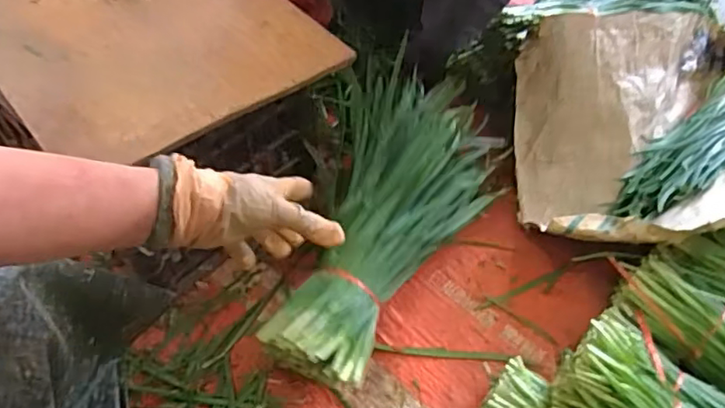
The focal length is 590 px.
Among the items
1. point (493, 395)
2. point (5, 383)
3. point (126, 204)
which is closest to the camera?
point (126, 204)

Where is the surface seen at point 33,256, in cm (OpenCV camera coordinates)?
(-20.0, 3.3, 36.7)

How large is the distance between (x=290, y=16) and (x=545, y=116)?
0.409m

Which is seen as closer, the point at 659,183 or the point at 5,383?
the point at 5,383

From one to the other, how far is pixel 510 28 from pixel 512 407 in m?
0.619

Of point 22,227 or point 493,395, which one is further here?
point 493,395

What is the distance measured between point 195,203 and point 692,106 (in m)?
0.981

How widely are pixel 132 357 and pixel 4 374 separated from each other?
34.1 cm

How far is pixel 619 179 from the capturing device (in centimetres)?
88.5

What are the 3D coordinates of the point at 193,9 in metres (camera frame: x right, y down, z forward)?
(-0.210, -0.243, 0.748)

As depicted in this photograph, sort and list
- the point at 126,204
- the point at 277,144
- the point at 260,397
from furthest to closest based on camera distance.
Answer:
the point at 277,144, the point at 260,397, the point at 126,204

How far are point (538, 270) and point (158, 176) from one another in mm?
612

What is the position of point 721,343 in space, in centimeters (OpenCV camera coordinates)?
(45.3, 17.6, 72.3)

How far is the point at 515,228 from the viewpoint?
0.903 metres

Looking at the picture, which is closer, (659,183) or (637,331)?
(637,331)

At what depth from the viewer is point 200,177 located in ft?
1.407

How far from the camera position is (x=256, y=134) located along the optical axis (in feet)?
2.581

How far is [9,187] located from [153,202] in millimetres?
87

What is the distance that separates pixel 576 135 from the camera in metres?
0.890

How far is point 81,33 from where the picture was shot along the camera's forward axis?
0.720m

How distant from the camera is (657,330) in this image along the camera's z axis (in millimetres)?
755

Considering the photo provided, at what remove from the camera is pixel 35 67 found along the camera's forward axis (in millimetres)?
686

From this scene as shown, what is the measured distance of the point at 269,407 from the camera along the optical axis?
29.02 inches
